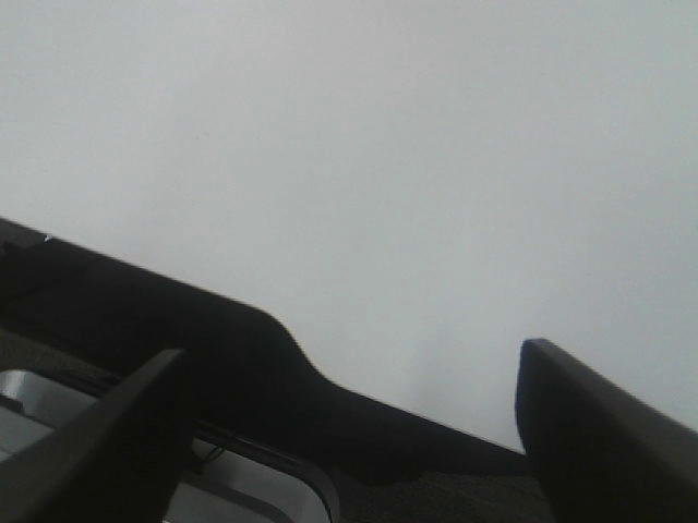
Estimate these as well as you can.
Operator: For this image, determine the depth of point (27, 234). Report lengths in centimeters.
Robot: Depth: 36.3 cm.
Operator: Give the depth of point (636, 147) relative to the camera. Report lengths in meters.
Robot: That's 0.321 m.
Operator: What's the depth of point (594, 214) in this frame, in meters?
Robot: It's roughly 0.313 m from the lens.
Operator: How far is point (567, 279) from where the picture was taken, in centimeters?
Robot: It's 30.4 cm away.
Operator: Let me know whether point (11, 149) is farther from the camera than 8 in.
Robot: Yes
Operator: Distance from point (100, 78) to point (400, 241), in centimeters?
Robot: My estimate is 22.4 cm.
